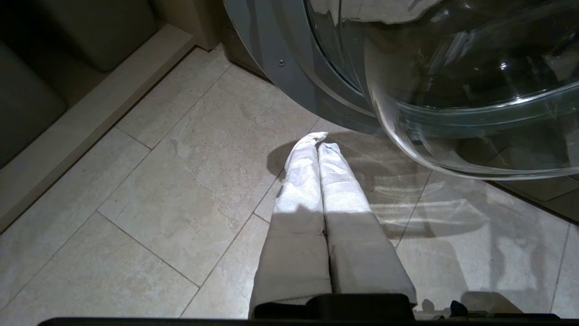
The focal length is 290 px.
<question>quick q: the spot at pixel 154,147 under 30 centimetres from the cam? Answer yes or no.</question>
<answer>No.</answer>
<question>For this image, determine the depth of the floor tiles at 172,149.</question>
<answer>82.0 centimetres or so.</answer>
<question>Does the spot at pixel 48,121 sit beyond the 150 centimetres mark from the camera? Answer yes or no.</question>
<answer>No.</answer>
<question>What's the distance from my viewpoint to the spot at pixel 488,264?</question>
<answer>About 68.9 centimetres from the camera.</answer>
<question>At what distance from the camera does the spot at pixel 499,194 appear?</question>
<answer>Its depth is about 75.9 centimetres.</answer>
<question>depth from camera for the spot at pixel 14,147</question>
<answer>That's 74.3 centimetres.</answer>
